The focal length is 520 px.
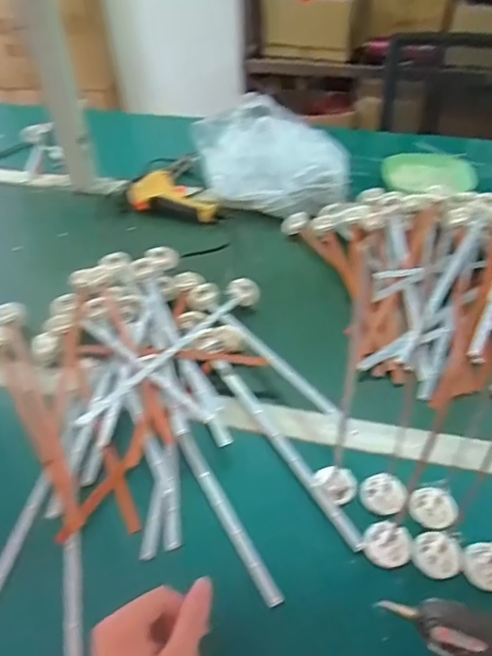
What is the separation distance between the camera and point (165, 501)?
49.6cm

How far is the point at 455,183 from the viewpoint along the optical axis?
0.97m

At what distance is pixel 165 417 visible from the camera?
0.55 m

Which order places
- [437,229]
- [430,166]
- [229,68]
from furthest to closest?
[229,68] → [430,166] → [437,229]

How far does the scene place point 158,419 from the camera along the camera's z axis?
55.1cm

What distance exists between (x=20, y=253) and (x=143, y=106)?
160.4 centimetres

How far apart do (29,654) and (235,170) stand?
0.71 m

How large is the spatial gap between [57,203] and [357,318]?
0.58m

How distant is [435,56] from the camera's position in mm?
1930

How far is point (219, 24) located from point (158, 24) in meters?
0.24

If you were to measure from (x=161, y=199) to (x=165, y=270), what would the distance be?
0.729 ft

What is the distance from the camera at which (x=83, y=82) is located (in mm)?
2348

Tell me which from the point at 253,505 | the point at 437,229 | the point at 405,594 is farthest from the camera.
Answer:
the point at 437,229

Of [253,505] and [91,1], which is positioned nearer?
[253,505]

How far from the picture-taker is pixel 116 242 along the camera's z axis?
88.8 centimetres

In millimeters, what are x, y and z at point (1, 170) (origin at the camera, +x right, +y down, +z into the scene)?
(-471, -304, 1009)

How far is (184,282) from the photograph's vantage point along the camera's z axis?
2.386 feet

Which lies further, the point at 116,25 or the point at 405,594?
the point at 116,25

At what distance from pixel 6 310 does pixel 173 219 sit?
0.33 m

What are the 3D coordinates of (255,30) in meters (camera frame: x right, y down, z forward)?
(0.038, -1.145, 2.011)

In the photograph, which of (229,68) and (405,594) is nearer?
(405,594)

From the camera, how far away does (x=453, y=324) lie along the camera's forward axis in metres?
0.65

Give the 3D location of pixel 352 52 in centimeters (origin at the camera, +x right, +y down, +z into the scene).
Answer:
(40.3, -104.8, 198.8)
